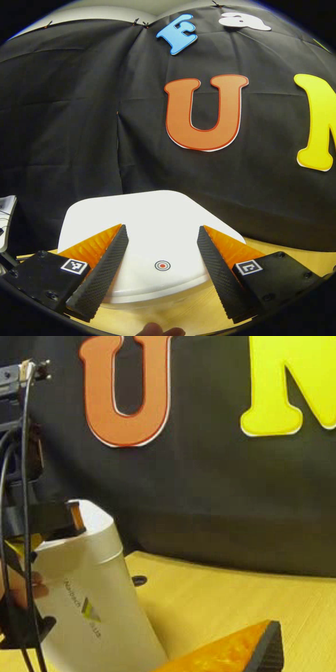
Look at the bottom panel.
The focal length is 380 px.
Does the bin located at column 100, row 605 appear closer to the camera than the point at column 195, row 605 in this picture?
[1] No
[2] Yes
[2] Yes
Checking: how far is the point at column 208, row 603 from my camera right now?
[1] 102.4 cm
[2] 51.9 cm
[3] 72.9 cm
[3] 72.9 cm
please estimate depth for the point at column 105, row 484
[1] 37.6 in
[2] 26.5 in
[1] 37.6 in
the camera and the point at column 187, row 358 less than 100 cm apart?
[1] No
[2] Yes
[2] Yes
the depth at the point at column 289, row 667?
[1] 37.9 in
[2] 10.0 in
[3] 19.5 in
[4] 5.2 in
[3] 19.5 in
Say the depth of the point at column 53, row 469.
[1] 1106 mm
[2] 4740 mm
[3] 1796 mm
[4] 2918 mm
[1] 1106 mm
